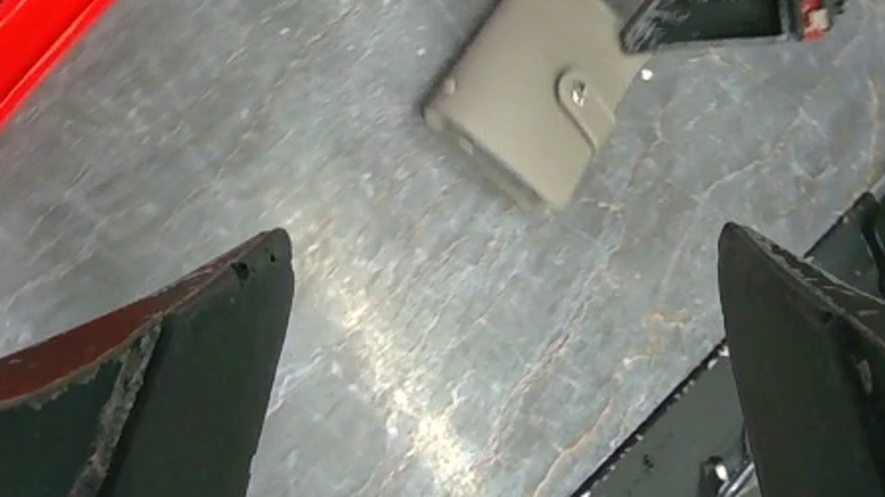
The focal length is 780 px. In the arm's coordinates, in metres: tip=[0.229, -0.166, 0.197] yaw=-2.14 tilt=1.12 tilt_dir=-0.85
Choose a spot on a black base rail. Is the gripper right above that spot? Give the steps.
Black base rail: pixel (701, 496)
Spot straight below the gripper: (268, 264)
Error right in the image: about 0.231 m
Error up in the image: about -0.119 m
Image right, in the arm's axes = (cos(yaw), sin(yaw)) = (cos(-2.14), sin(-2.14)) = (-0.539, -0.842)
Image up, in the arm's axes = (-sin(yaw), cos(yaw)) = (0.842, -0.539)
Move = error right * image right + error up * image up = 0.231 * (-0.539, -0.842) + (-0.119) * (0.842, -0.539) = (-0.225, -0.130) m
Goal = tip + move = (0.229, -0.166) + (-0.225, -0.130) = (0.004, -0.296) m
Distance to move = sqrt((-0.225)^2 + (-0.130)^2) = 0.260 m
Lined up (within 0.02 m)? 0.260 >= 0.02, so no
